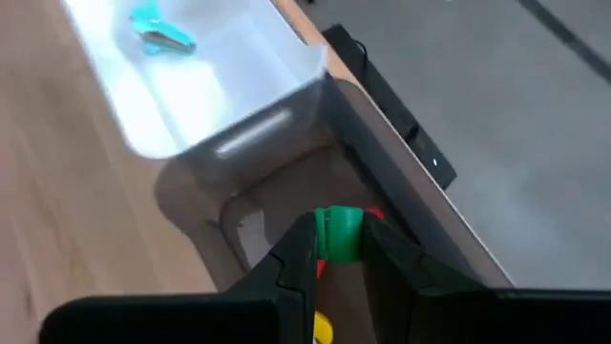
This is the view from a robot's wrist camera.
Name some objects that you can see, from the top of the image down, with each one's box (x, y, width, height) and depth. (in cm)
teal clip: [130, 0, 66, 54]; 27.5 cm
white plastic tray: [64, 0, 263, 159]; 29.4 cm
black power strip: [323, 25, 133, 164]; 71.5 cm

